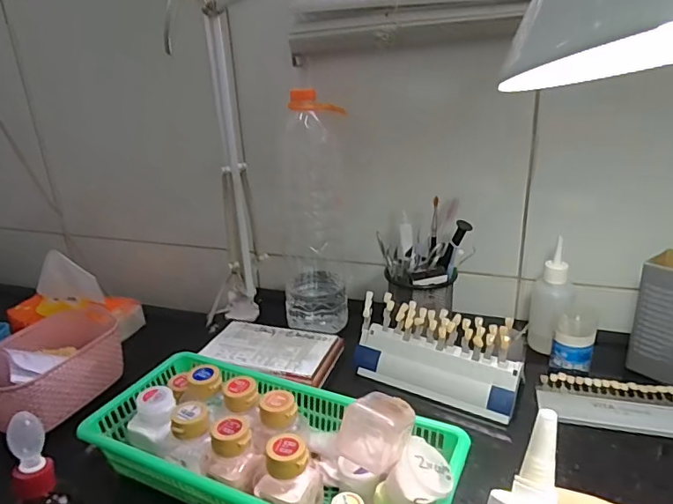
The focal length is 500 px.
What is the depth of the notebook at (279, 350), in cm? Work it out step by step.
Endpoints: (218, 333), (335, 364)
Real size ≈ 14.3 cm
Apparent size = sqrt((335 - 218)^2 + (364 - 333)^2) = 121 px
Depth = focal length * real size / apparent size = 500 * 14.3 / 121 = 59.1 cm
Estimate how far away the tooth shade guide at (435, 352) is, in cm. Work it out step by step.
Endpoints: (358, 342), (521, 377)
Real size ≈ 18.1 cm
Apparent size = sqrt((521 - 358)^2 + (377 - 342)^2) = 167 px
Depth = focal length * real size / apparent size = 500 * 18.1 / 167 = 54.2 cm
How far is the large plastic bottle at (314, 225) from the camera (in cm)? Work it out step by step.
Endpoints: (314, 89), (317, 332)
Real size ≈ 32.3 cm
Apparent size = sqrt((317 - 314)^2 + (332 - 89)^2) = 243 px
Depth = focal length * real size / apparent size = 500 * 32.3 / 243 = 66.5 cm
